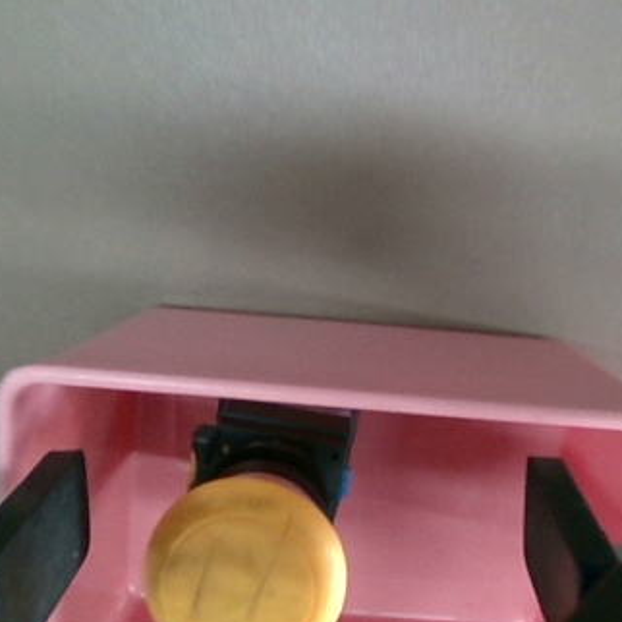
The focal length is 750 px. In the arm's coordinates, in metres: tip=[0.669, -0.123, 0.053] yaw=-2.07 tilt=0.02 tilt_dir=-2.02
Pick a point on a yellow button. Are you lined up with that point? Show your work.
Yellow button: at (248, 572)
Spot straight below the gripper: (312, 476)
Error right in the picture ≈ -0.011 m
Error up in the picture ≈ -0.005 m
Picture right, in the arm's axes = (cos(yaw), sin(yaw)) = (cos(-2.07), sin(-2.07)) = (-0.479, -0.878)
Picture up, in the arm's axes = (-sin(yaw), cos(yaw)) = (0.878, -0.479)
Move = error right × picture right + error up × picture up = -0.011 × (-0.479, -0.878) + (-0.005) × (0.878, -0.479) = (0.001, 0.012) m
Target = tip + move = (0.669, -0.123) + (0.001, 0.012) = (0.670, -0.111) m
Length of the move = √(0.001² + 0.012²) = 0.012 m
Lined up (within 0.02 m)? 0.012 < 0.02, so yes
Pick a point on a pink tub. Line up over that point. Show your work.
Pink tub: at (458, 404)
Spot straight below the gripper: (312, 476)
Error right in the picture ≈ 0.031 m
Error up in the picture ≈ 0.018 m
Picture right, in the arm's axes = (cos(yaw), sin(yaw)) = (cos(-2.07), sin(-2.07)) = (-0.479, -0.878)
Picture up, in the arm's axes = (-sin(yaw), cos(yaw)) = (0.878, -0.479)
Move = error right × picture right + error up × picture up = 0.031 × (-0.479, -0.878) + 0.018 × (0.878, -0.479) = (0.001, -0.036) m
Target = tip + move = (0.669, -0.123) + (0.001, -0.036) = (0.670, -0.159) m
Length of the move = √(0.001² + (-0.036)²) = 0.036 m
Lined up already (within 0.02 m)? 0.036 ≥ 0.02, so no
